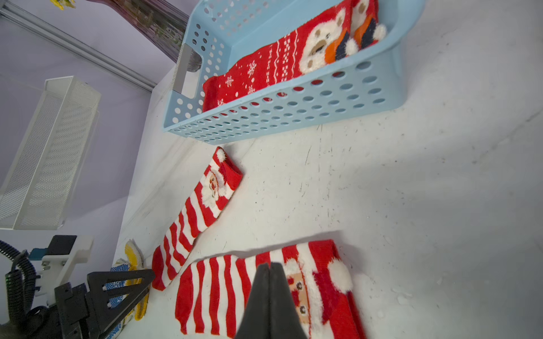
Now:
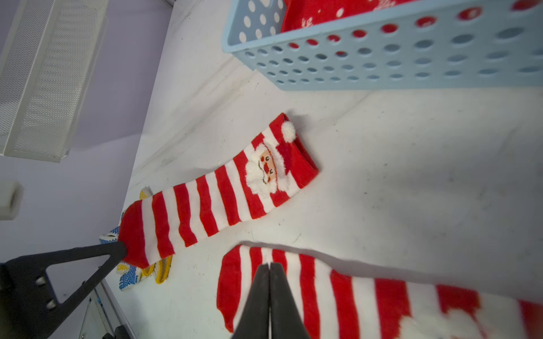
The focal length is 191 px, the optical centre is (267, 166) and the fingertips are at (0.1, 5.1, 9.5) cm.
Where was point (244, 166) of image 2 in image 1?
[201, 191]
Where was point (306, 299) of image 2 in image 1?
[228, 285]
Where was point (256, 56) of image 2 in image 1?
[186, 129]
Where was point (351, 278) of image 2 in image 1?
[245, 259]
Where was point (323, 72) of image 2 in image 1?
[235, 129]
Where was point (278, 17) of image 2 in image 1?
[202, 102]
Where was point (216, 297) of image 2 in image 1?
[175, 309]
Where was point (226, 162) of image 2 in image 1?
[190, 194]
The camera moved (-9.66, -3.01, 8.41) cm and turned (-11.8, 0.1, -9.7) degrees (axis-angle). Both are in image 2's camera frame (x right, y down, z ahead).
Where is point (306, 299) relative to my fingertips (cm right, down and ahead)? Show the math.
In image 1: (228, 285)
Lens distortion: small
With the camera's turn undone = (228, 285) rotated by (11.8, -0.1, 9.7) degrees = (217, 229)
Parallax in x = 217 - 306 = -89 px
Pixels from centre = 217 - 267 = -50 px
Depth = (focal length * move right - pixels from centre * move ahead) / parallax = (191 * (-9.66) - (-50) * 8.41) / (-89) = (-1845.06 - (-420.5)) / (-89) = -1424.56 / (-89) = 16.0 cm
Right of the camera: about 3.3 cm
Down from the camera: about 10.4 cm
From the fingertips = (right, down, depth) - fingertips = (3.3, 10.4, 16.0) - (0.1, 5.1, 9.5) = (3.2, 5.3, 6.5) cm
Would the fingertips close on that exact spot? no
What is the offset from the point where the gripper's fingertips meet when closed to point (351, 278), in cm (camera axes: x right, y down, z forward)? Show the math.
In image 1: (245, 259)
Lens distortion: small
With the camera's turn undone = (245, 259) rotated by (11.8, -0.1, 9.7) degrees = (235, 210)
Parallax in x = 235 - 351 = -116 px
Pixels from centre = 235 - 267 = -32 px
Depth = (focal length * move right - pixels from centre * move ahead) / parallax = (191 * (-9.66) - (-32) * 8.41) / (-116) = (-1845.06 - (-269.12)) / (-116) = -1575.94 / (-116) = 13.6 cm
Right of the camera: about 6.0 cm
Down from the camera: about 7.5 cm
From the fingertips = (right, down, depth) - fingertips = (6.0, 7.5, 13.6) - (0.1, 5.1, 9.5) = (5.9, 2.4, 4.1) cm
Would the fingertips close on that exact spot? no
